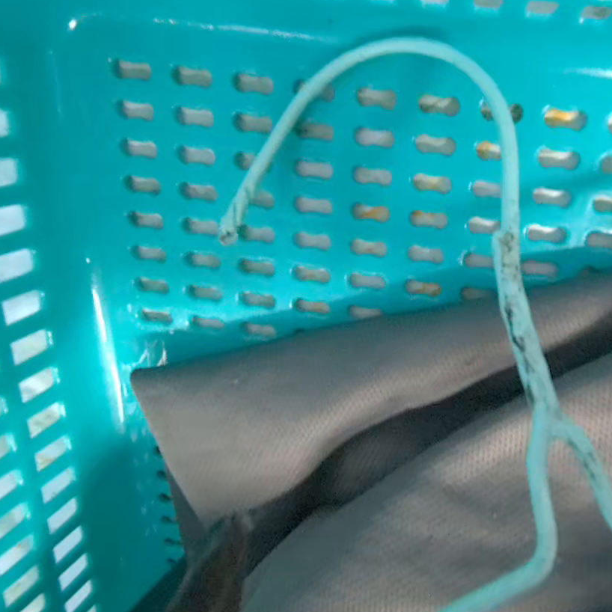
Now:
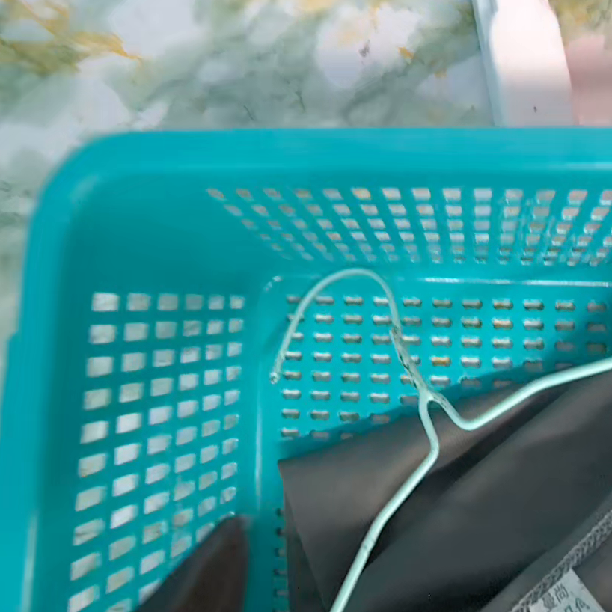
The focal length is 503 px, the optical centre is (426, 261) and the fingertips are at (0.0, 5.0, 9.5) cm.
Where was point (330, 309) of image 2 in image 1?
[206, 97]
